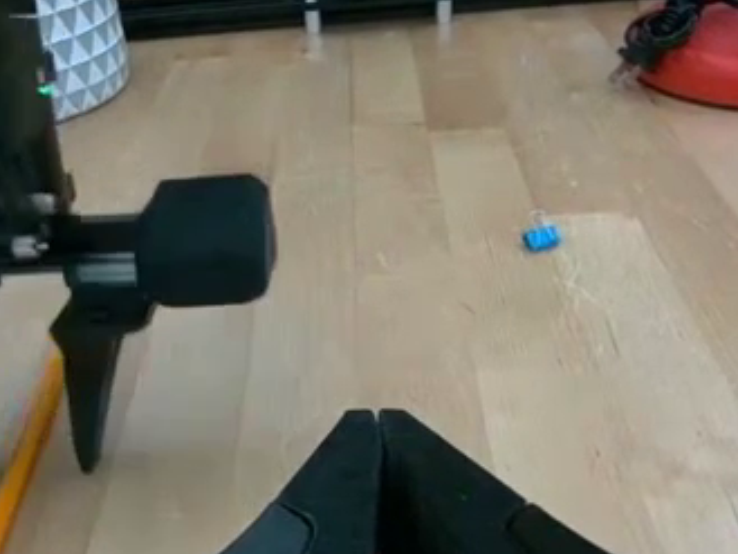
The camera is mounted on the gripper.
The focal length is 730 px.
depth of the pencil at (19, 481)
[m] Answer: It's 0.259 m away.
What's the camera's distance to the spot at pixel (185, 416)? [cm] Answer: The camera is 28.5 cm from the spot at pixel (185, 416).
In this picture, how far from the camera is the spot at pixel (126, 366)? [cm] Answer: Estimated at 30.8 cm.
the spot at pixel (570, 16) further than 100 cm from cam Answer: no
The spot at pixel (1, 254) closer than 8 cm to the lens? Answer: no
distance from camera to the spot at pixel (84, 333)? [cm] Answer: That's 23.5 cm.
